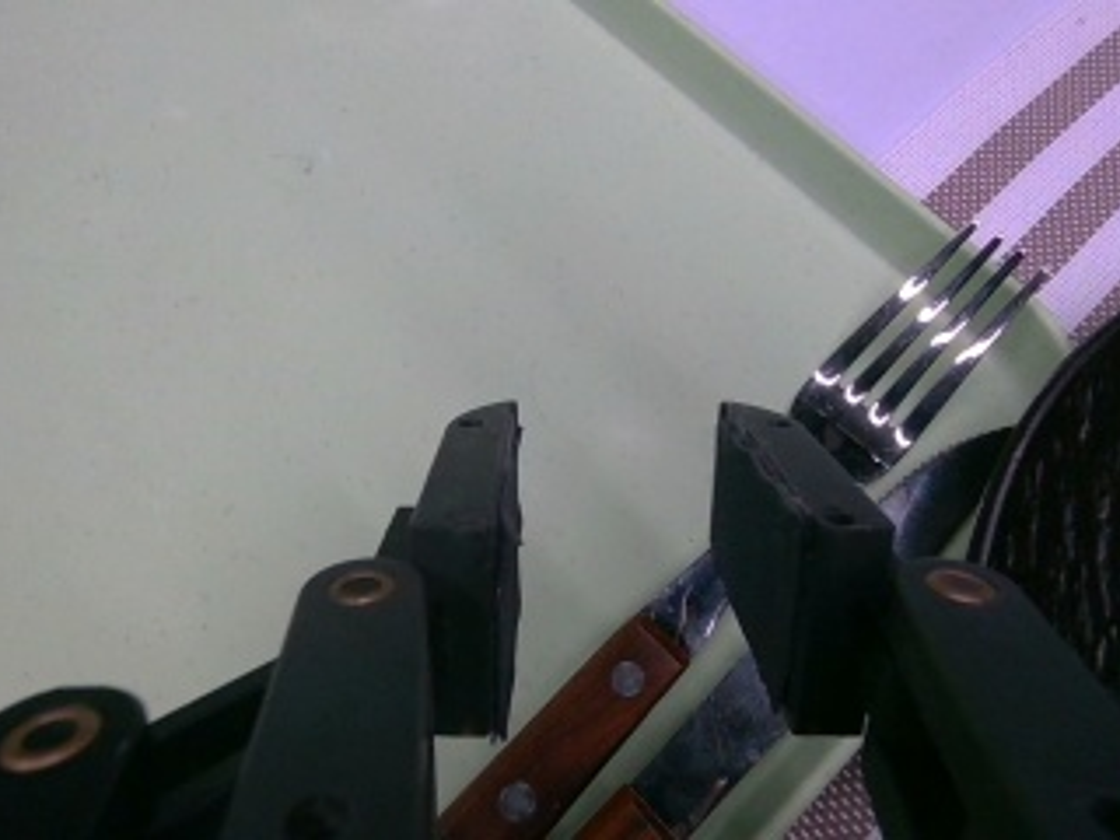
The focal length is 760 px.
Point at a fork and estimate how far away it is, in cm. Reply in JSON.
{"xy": [848, 407], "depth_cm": 15.8}
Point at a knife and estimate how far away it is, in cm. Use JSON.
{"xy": [516, 796], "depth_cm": 12.3}
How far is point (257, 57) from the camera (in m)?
0.192
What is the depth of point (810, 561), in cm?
7.3
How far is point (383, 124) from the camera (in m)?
0.185
